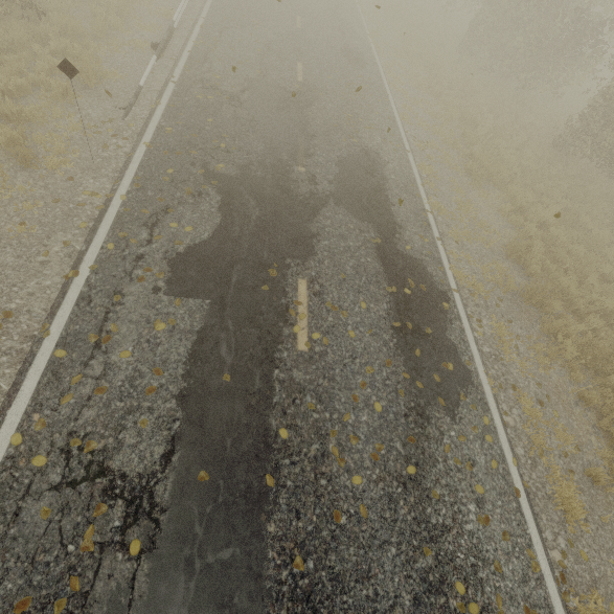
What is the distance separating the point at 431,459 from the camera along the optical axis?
17.0 feet

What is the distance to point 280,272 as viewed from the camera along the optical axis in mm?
6371

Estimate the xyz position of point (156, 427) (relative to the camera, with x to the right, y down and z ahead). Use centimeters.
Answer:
(-198, 158, 442)

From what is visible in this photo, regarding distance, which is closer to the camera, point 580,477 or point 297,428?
point 297,428

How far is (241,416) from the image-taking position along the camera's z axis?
474 centimetres

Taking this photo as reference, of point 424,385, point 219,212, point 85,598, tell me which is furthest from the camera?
point 219,212

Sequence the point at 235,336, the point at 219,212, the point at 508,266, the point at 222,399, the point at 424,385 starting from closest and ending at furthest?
the point at 222,399
the point at 235,336
the point at 424,385
the point at 219,212
the point at 508,266

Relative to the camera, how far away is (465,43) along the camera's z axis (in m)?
17.5

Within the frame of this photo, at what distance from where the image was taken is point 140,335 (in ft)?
16.6

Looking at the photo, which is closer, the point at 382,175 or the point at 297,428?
the point at 297,428

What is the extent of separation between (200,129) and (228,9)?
8.79 meters

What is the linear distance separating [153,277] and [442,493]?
5.66 m

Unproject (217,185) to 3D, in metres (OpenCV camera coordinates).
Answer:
(-1.96, -2.65, 7.29)

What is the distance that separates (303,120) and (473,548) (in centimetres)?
1044

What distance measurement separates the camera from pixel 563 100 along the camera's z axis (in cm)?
1842

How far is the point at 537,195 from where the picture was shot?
37.6 ft

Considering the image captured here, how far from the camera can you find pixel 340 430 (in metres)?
5.01

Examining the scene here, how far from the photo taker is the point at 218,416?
15.3 feet

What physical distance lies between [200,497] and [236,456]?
0.61 meters

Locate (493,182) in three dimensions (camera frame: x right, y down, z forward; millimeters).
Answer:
(6324, -4225, 11292)

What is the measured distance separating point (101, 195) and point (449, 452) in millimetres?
7832

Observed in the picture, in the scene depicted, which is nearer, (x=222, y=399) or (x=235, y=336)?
(x=222, y=399)

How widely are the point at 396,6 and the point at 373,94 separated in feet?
41.0
